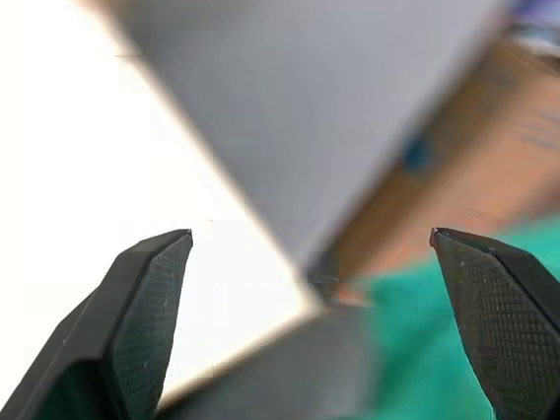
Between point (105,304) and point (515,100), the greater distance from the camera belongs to point (515,100).
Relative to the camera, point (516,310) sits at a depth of 2.8 in.
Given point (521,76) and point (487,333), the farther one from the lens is point (521,76).
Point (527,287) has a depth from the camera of 2.8 in.
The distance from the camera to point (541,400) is 2.5 in.
